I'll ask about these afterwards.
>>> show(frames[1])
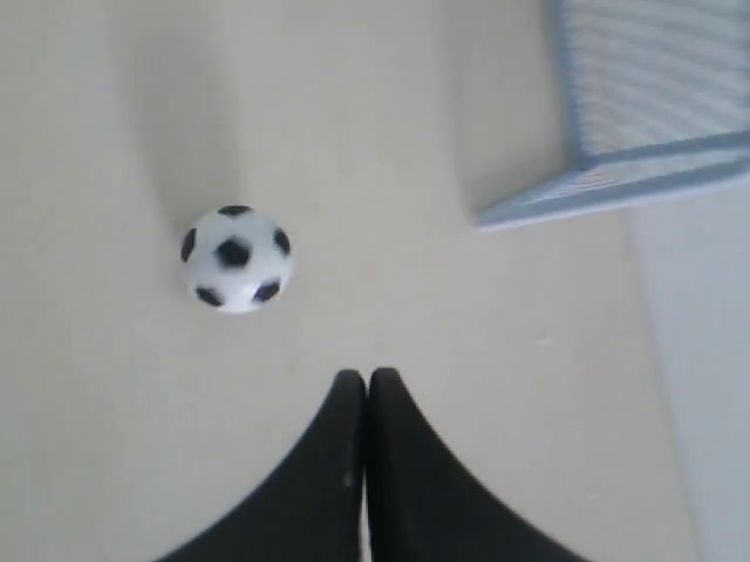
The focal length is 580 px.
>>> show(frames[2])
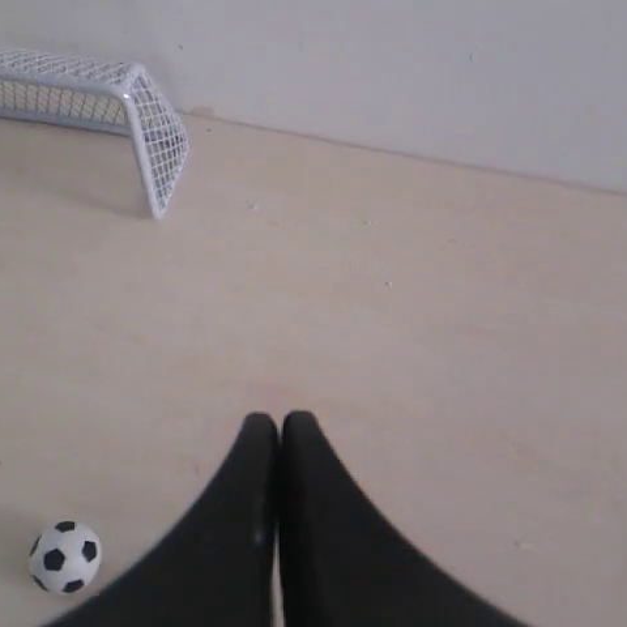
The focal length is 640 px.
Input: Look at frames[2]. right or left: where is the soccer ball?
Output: left
